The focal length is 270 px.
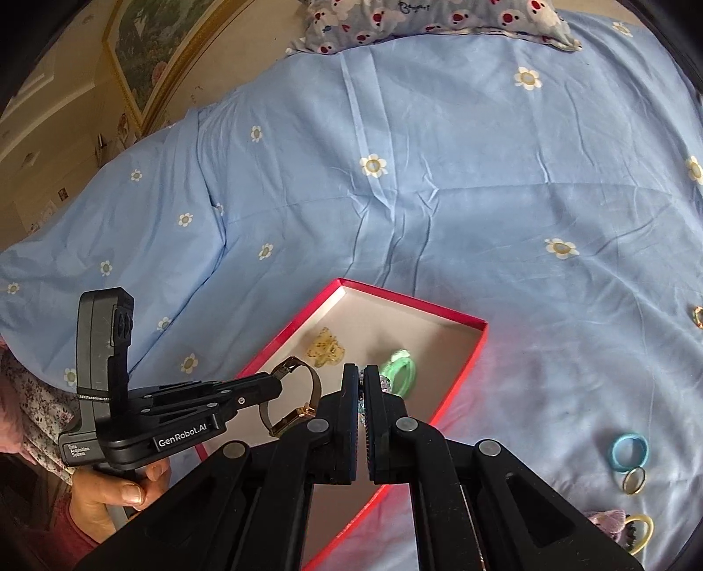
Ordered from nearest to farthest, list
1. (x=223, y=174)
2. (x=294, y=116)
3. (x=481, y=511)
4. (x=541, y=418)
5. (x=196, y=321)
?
(x=481, y=511) < (x=541, y=418) < (x=294, y=116) < (x=196, y=321) < (x=223, y=174)

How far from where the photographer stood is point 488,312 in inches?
10.12

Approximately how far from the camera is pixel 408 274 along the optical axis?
36.2 cm

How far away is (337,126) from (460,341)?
422 mm

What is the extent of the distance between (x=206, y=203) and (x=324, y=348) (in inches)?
27.44

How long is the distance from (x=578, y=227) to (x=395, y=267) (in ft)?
0.904

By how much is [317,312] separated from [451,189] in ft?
0.917

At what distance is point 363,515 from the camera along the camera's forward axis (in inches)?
5.95

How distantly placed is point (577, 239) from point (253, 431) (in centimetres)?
45.9

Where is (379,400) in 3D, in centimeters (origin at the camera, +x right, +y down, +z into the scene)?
(0.8, 3.6, 9.4)

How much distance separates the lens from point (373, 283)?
40.1 centimetres

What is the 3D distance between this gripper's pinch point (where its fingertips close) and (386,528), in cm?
13.8

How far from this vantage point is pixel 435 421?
0.190 m

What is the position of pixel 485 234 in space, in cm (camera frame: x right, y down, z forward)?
(17.8, -9.3, 34.0)

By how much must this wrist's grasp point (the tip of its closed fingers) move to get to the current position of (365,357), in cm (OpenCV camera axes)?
(0.8, 2.4, 15.9)

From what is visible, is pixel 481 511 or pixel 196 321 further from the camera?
pixel 196 321

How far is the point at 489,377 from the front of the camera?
0.715ft

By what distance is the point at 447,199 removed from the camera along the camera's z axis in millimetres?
389

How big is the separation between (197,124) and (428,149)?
827 mm

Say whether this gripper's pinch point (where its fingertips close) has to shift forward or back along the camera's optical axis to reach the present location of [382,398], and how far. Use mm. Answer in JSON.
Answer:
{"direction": "back", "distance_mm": 33}

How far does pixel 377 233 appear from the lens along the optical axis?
0.452m

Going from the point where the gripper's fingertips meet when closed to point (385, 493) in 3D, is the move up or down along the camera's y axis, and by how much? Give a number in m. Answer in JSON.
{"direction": "down", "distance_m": 0.110}

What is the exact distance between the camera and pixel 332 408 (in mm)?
94

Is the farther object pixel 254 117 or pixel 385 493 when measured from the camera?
pixel 254 117

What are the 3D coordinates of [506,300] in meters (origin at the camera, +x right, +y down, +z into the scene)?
(0.155, -0.001, 0.251)

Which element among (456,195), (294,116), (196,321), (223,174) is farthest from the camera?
(223,174)
